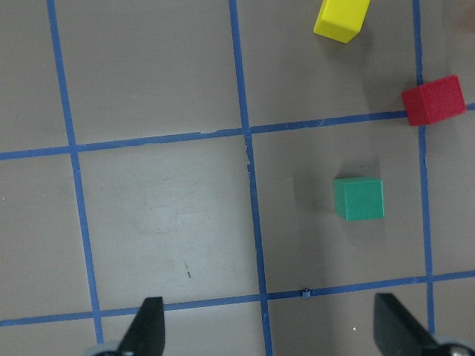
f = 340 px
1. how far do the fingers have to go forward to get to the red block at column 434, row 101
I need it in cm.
28.2 cm
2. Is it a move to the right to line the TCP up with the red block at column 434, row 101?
Yes
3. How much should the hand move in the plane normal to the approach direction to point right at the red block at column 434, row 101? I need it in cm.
Right 22.7 cm; up 12.2 cm
